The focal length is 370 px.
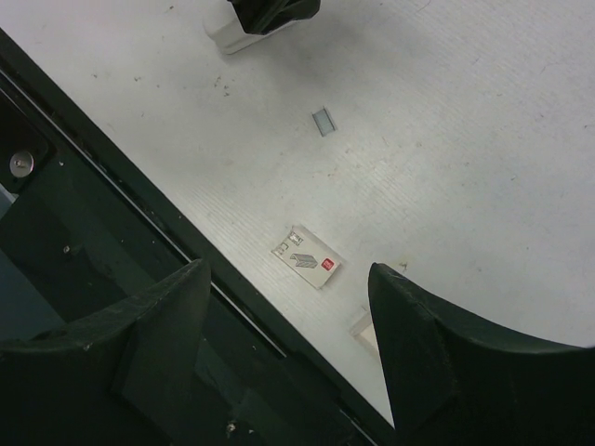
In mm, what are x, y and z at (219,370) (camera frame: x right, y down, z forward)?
(-70, 138, 339)

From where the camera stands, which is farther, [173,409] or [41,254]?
[41,254]

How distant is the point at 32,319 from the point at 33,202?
0.408 feet

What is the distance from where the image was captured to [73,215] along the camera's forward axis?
378mm

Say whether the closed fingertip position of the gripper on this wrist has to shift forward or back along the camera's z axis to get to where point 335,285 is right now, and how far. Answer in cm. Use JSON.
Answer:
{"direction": "forward", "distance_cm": 17.4}

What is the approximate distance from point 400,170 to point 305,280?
12.7 centimetres

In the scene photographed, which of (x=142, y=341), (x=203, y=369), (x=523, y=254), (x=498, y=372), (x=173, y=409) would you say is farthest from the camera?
(x=203, y=369)

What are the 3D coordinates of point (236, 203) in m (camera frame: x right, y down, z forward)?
(-0.056, -0.018, 0.346)

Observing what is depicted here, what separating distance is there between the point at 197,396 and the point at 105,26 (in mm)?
391

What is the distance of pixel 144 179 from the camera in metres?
0.37

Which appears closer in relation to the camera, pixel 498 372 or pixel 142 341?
pixel 498 372

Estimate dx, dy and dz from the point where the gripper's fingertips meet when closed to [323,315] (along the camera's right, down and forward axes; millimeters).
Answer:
(28, 64, 175)

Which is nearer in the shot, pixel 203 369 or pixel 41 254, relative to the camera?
pixel 203 369

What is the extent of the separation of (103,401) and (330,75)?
1.061 feet

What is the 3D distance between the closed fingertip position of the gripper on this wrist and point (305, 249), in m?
0.17

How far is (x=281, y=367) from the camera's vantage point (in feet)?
1.08

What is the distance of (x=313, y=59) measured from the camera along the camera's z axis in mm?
339

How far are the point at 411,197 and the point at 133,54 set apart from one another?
12.40 inches

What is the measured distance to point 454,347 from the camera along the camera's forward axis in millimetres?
71

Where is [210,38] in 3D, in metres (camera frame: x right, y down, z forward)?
(-0.084, -0.182, 0.360)

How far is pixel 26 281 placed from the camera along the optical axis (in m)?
0.39

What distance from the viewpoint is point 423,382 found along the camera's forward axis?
8.7 centimetres

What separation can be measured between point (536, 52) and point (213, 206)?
311mm

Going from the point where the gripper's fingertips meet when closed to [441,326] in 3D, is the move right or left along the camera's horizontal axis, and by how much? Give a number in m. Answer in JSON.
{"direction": "right", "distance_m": 0.035}

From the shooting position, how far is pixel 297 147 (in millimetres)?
337

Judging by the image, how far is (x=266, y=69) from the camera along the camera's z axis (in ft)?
1.14

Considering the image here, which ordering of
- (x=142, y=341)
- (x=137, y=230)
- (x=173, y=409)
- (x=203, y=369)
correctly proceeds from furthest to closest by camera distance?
(x=137, y=230), (x=203, y=369), (x=173, y=409), (x=142, y=341)
